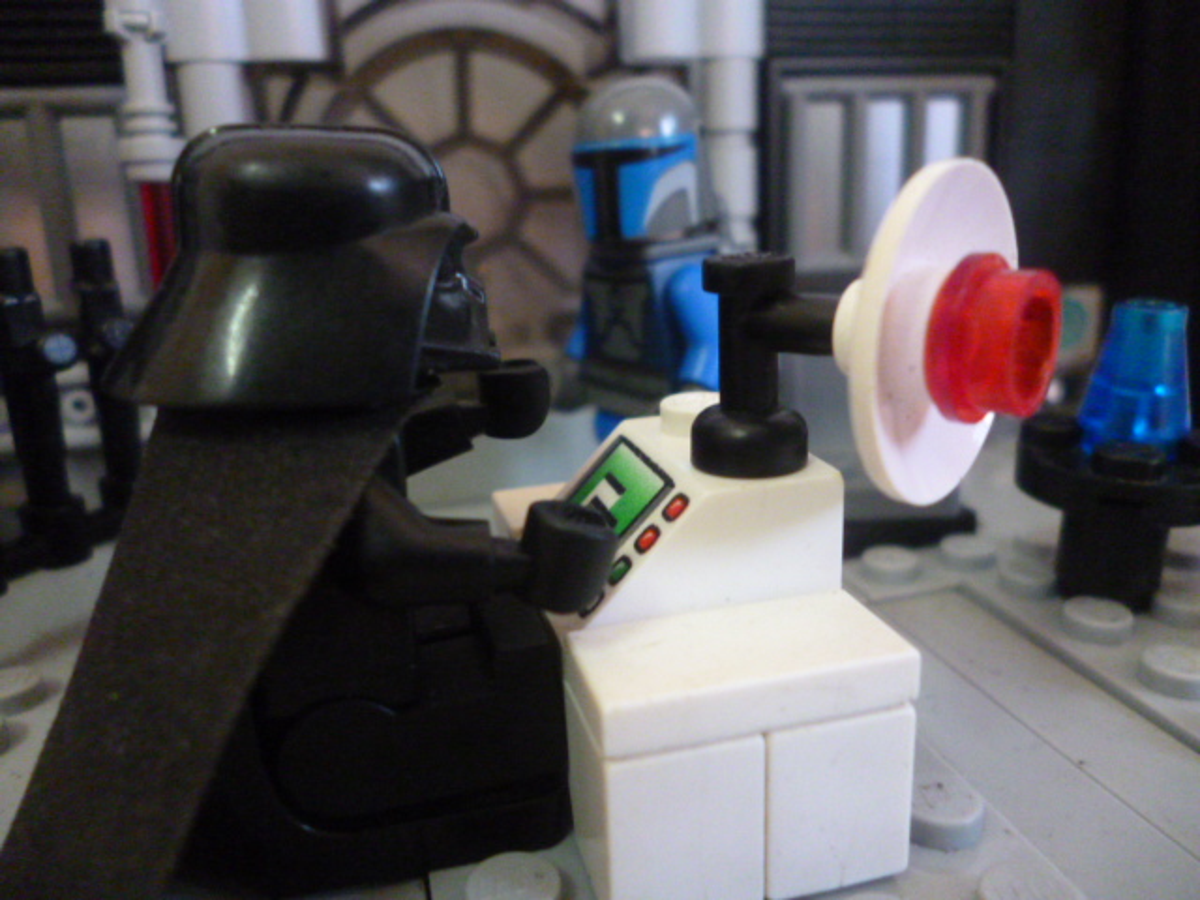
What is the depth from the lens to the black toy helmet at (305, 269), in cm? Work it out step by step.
Edge pixels: (116, 359), (498, 359)
Real size across the line of sight ≈ 2.0 cm
Size in pixels = 498 - 116 = 382 px
Focal length ≈ 970 px
Distance = focal length * real size / size in pixels = 970 * 2.0 / 382 = 5.1 cm
